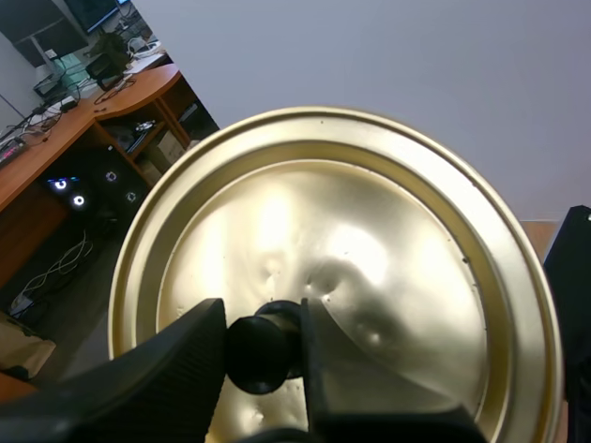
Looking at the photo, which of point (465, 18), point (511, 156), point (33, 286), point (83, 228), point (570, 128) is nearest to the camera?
point (465, 18)

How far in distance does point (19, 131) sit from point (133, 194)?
2.728 ft

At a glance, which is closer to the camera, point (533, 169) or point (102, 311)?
point (533, 169)

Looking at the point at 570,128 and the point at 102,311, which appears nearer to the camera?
the point at 570,128

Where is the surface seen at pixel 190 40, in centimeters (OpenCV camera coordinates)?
(-13.4, -23.3, 46.8)

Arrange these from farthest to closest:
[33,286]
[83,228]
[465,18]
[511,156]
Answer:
[83,228], [33,286], [511,156], [465,18]

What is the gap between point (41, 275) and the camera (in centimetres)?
213.3

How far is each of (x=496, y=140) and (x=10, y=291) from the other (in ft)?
7.983

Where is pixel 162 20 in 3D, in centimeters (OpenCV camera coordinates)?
(-16.6, -25.3, 45.6)

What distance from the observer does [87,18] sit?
8.125 feet

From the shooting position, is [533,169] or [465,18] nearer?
[465,18]

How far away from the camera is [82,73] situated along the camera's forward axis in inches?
93.42

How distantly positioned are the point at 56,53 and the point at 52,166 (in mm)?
915

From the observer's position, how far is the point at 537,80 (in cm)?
36.9

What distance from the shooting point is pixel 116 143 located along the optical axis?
6.692 ft

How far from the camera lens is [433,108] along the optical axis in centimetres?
43.4

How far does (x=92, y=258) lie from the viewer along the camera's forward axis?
2304 millimetres

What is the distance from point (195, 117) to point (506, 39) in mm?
2561

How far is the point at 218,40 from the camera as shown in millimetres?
455

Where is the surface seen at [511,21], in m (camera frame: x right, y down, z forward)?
(0.206, -0.191, 0.339)

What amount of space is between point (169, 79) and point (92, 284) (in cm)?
123.9

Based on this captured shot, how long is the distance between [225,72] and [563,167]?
0.448 m

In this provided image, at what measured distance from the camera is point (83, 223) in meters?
2.292
